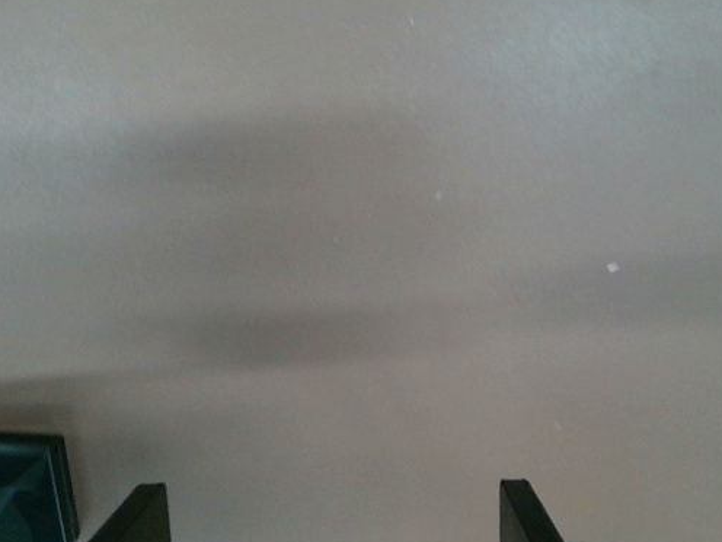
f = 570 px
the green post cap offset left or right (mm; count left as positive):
213
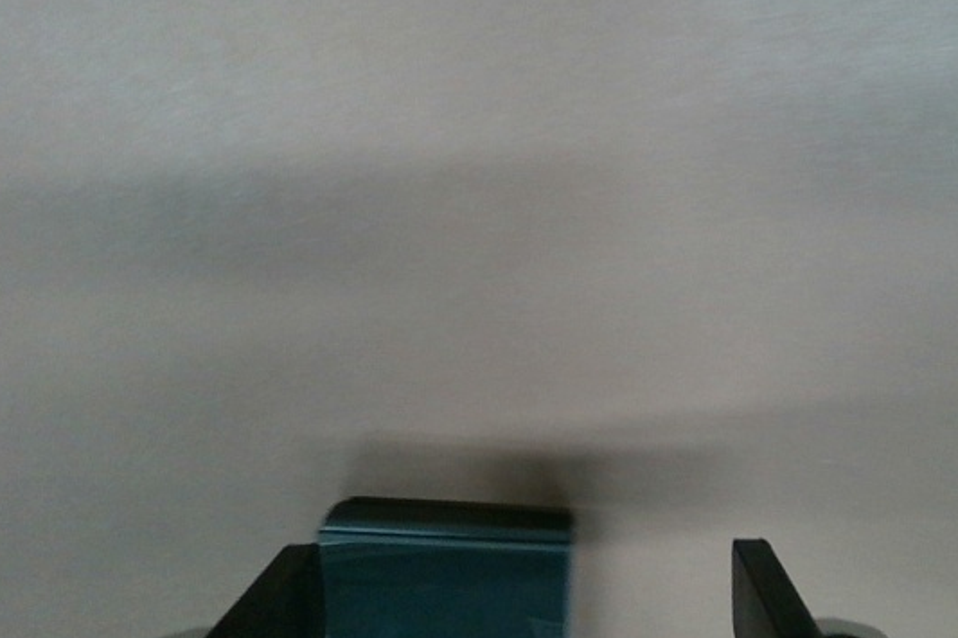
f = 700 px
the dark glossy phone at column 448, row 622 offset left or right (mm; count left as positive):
25
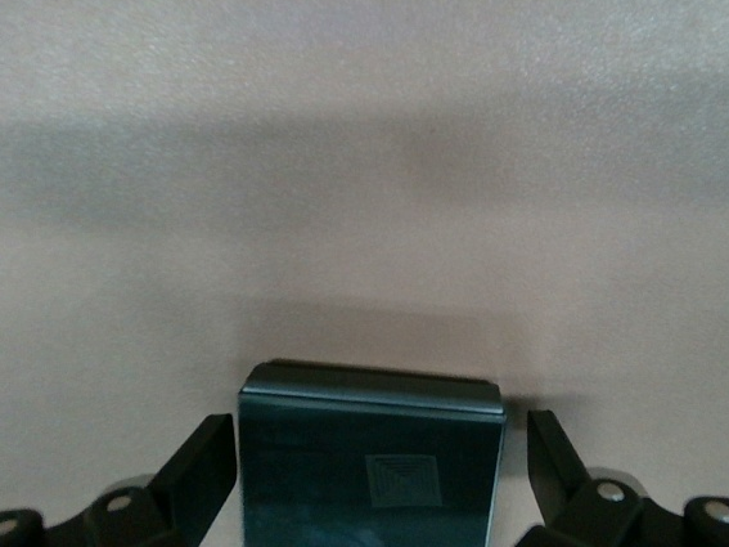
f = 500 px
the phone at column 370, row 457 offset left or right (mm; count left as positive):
1
